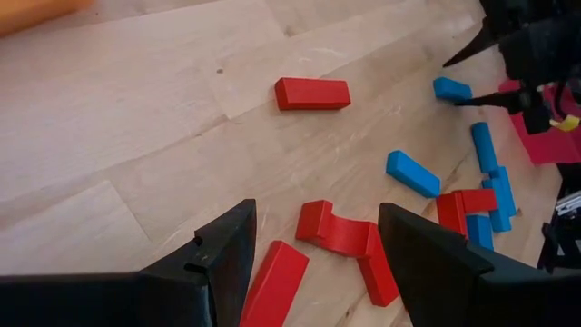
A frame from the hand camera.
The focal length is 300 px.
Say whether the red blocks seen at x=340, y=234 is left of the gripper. No
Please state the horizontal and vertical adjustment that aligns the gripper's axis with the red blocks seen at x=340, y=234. 3.0 cm to the right; 8.3 cm down
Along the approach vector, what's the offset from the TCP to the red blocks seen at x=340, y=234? ~11.6 cm
